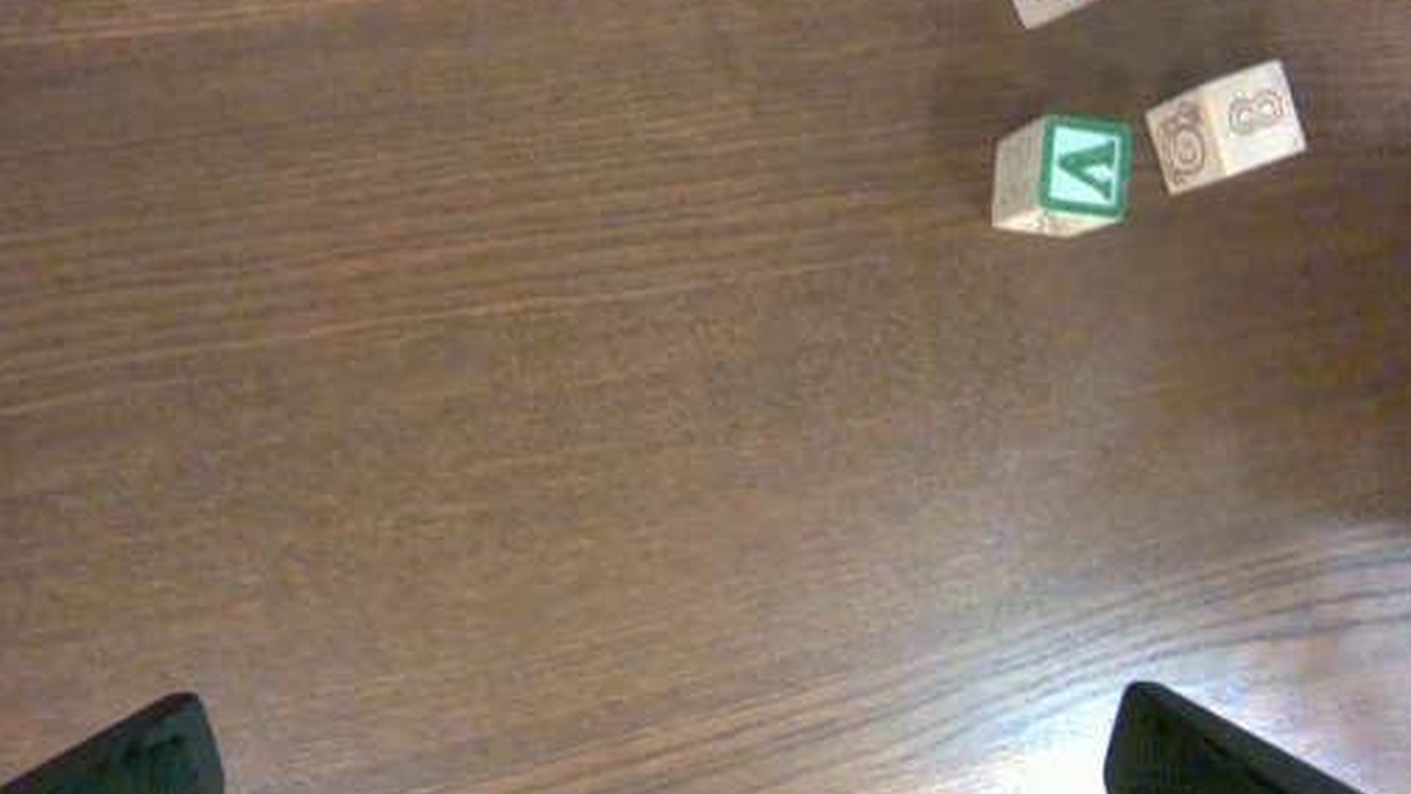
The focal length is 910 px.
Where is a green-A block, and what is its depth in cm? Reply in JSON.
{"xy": [1088, 149], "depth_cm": 28.3}
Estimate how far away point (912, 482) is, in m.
0.308
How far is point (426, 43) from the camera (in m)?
0.286
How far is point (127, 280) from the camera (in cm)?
27.5
